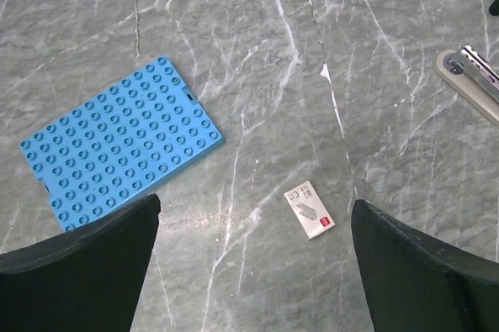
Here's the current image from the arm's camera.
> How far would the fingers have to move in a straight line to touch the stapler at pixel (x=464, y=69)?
Around 0.338 metres, I'd say.
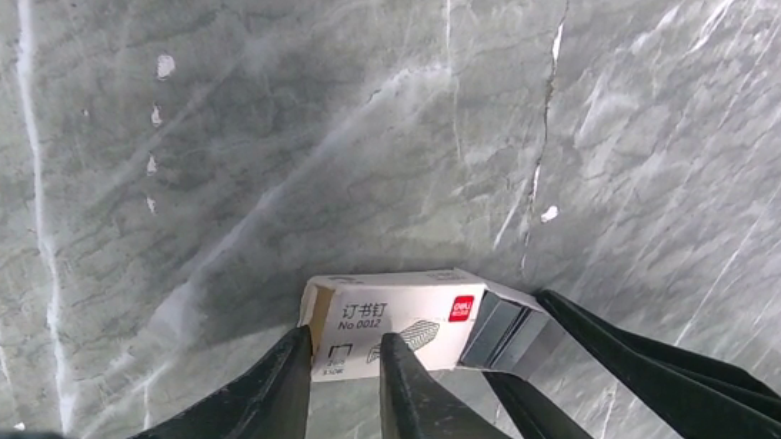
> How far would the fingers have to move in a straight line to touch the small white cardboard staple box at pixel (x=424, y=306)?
Around 0.025 metres, I'd say.
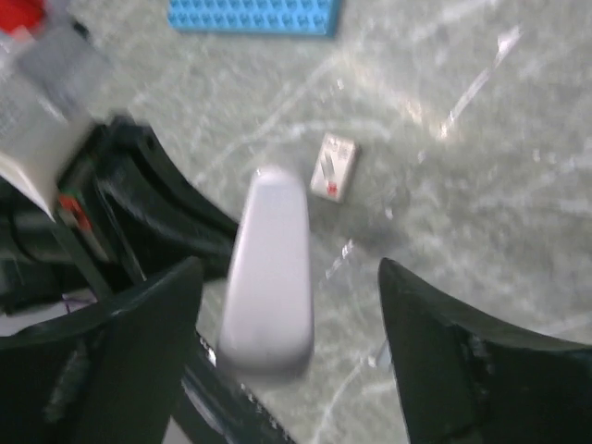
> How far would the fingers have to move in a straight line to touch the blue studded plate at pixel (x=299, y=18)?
Around 0.269 metres, I'd say.
